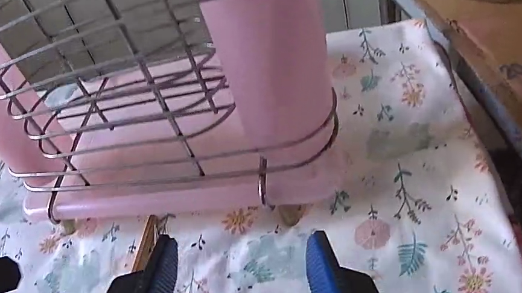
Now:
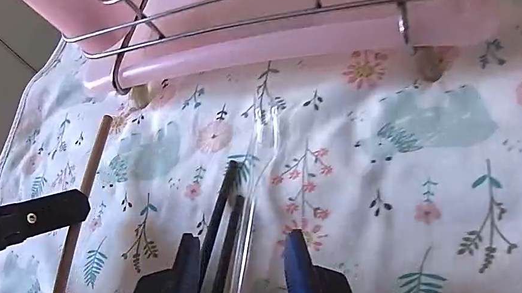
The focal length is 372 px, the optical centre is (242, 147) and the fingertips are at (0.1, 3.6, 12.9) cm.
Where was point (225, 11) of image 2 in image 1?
[135, 174]
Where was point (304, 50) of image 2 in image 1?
[192, 206]
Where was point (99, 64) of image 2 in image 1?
[37, 196]
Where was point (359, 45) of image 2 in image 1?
[232, 204]
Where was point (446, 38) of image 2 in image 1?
[297, 198]
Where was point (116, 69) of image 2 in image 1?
[51, 203]
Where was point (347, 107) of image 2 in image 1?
[223, 248]
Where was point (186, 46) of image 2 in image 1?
[105, 195]
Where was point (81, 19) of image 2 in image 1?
[25, 162]
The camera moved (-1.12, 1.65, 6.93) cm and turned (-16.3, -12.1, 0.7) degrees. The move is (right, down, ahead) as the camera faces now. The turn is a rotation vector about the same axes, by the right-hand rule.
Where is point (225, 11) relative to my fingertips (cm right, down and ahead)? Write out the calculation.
Match in image 1: (135, 174)
Lens distortion: too large to triangulate
Depth by eye ≈ 19.6 cm
Right of the camera ≈ -0.9 cm
Down from the camera ≈ -7.5 cm
From the fingertips = (right, down, depth) - fingertips = (-0.9, -7.5, 19.6) - (0.1, 3.6, 12.9) = (-1.0, -11.1, 6.7) cm
Between the fingers? no
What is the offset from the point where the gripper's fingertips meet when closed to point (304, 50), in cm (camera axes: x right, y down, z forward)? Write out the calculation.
Match in image 1: (192, 206)
Lens distortion: too large to triangulate
Depth by eye ≈ 17.4 cm
Right of the camera ≈ 3.0 cm
Down from the camera ≈ -4.7 cm
From the fingertips = (right, down, depth) - fingertips = (3.0, -4.7, 17.4) - (0.1, 3.6, 12.9) = (2.9, -8.3, 4.5) cm
Between the fingers? no
